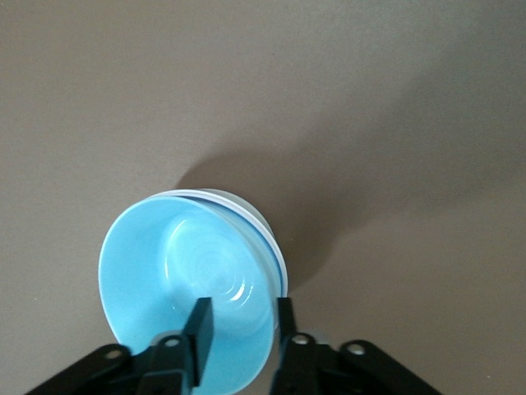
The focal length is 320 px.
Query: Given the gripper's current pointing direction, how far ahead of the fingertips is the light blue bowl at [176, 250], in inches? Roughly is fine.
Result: Still 2 in.
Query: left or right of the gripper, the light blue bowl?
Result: For the light blue bowl, it's left.
